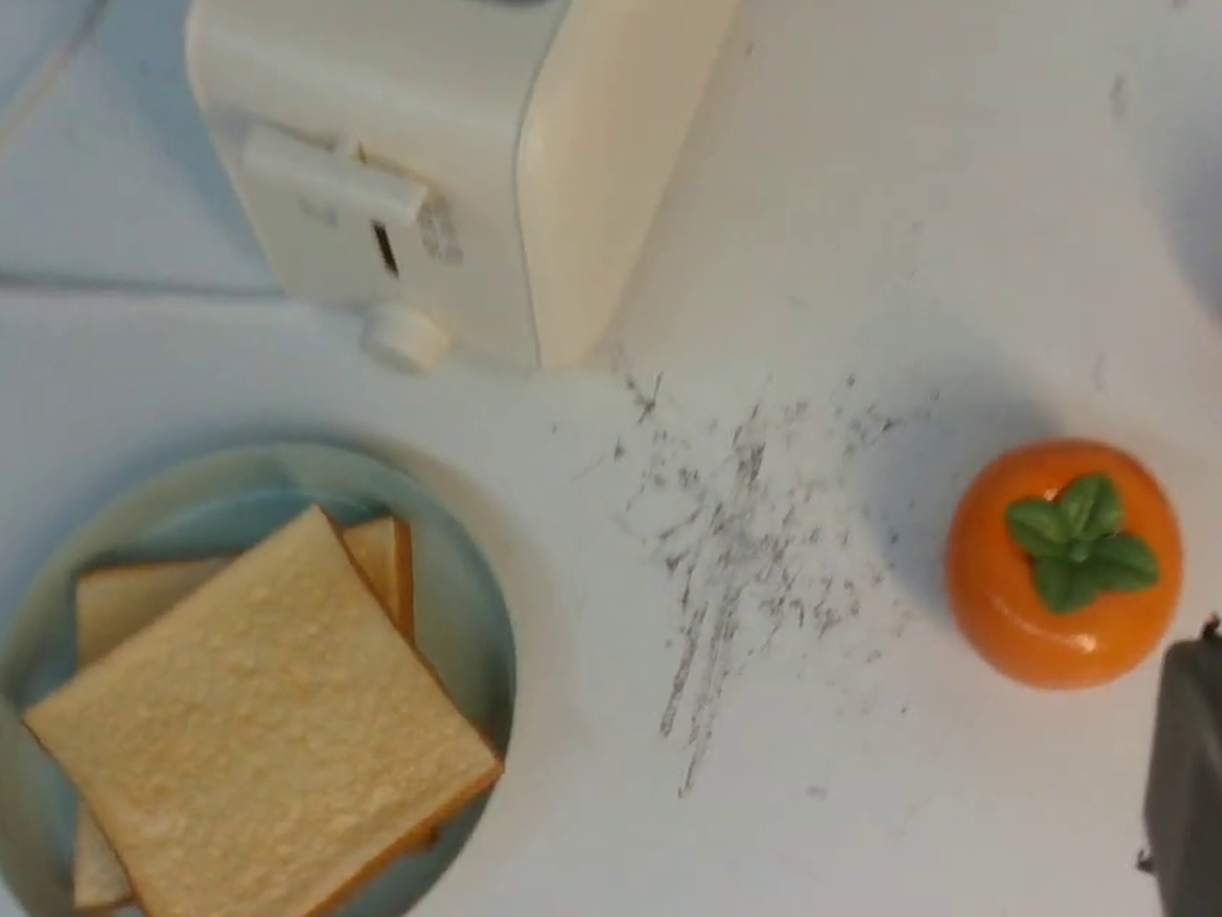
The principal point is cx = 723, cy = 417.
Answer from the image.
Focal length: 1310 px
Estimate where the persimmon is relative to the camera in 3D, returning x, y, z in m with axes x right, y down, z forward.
(0.119, 0.039, 0.458)
